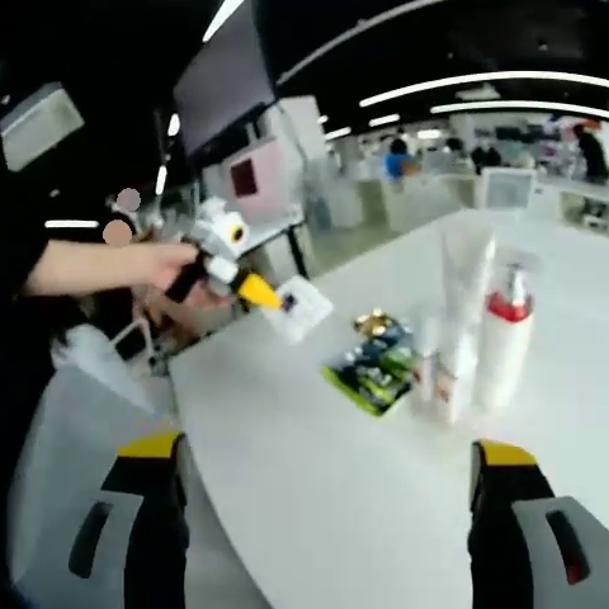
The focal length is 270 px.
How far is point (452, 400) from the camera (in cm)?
21.6
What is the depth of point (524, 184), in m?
1.245
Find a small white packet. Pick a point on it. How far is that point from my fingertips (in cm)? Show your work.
Where the fingertips would meet: at (350, 427), depth ≈ 12.8 cm
Small white packet: at (307, 307), depth ≈ 30.6 cm
Ahead = object depth - fingertip depth = 30.6 - 12.8 = 17.8 cm
Right of the fingertips ≈ -3.5 cm
Down from the fingertips ≈ -6.6 cm
Straight-line distance = √(ahead² + right² + down²) = √(17.8² + (-3.5)² + (-6.6)²) = 19.3 cm
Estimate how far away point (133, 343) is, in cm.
126.3
